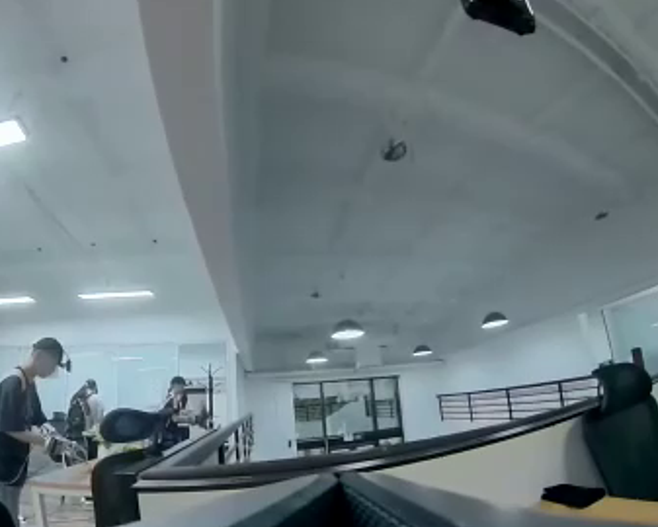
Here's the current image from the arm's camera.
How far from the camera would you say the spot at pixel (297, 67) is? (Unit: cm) 218.9
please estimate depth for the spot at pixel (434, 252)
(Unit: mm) 4866
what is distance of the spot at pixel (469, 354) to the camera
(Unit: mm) 6132
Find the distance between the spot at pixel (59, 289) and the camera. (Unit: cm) 443.4
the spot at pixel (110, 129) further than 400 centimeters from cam no
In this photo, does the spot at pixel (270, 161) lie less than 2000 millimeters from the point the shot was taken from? no
